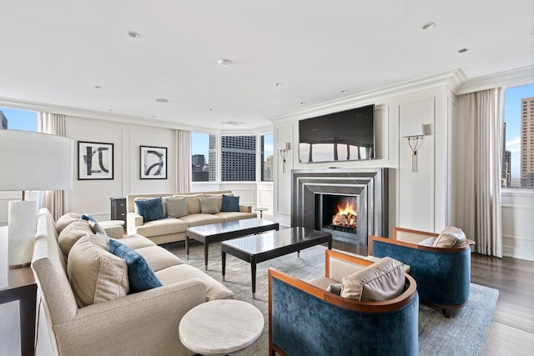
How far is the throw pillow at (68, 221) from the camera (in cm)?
253.3
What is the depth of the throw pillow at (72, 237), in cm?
190.1
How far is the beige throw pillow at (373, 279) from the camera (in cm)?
133.3
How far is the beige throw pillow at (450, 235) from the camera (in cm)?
227.5
